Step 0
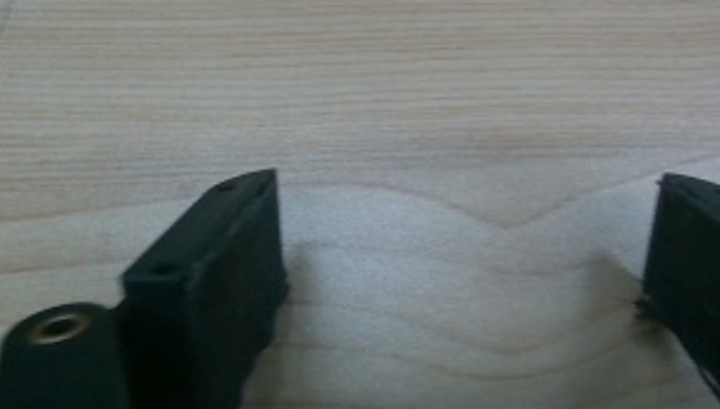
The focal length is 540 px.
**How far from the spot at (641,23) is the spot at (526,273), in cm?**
7.4 centimeters

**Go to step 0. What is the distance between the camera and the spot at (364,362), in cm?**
9.8 centimeters

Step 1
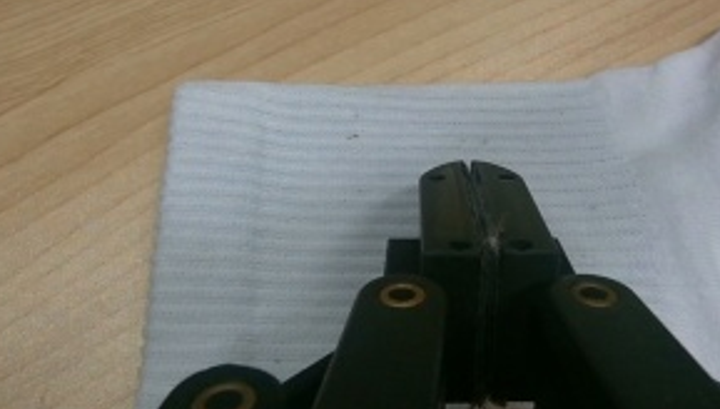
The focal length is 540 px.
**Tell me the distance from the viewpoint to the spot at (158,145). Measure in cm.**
12.8 centimeters

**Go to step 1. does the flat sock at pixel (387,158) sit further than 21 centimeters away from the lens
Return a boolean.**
false

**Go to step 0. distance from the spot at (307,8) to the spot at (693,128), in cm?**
9.6 centimeters

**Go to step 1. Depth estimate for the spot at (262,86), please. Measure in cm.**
13.2 centimeters

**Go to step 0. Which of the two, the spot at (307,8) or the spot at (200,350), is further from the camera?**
the spot at (307,8)

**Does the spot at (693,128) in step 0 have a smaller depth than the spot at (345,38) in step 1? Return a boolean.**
true

